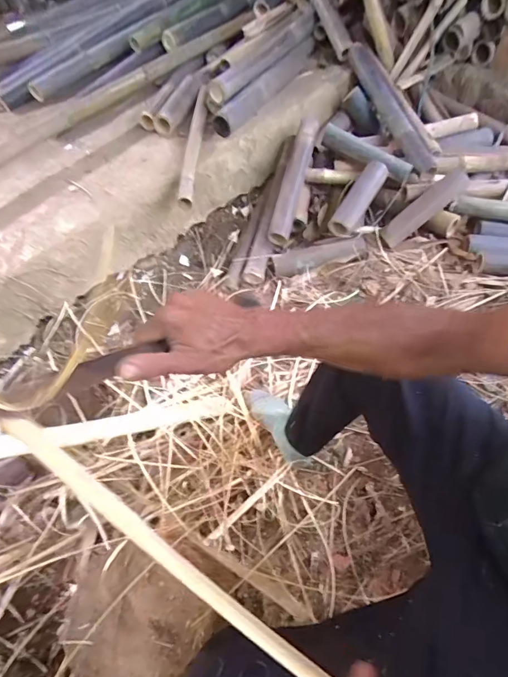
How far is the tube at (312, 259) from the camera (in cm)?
137.8
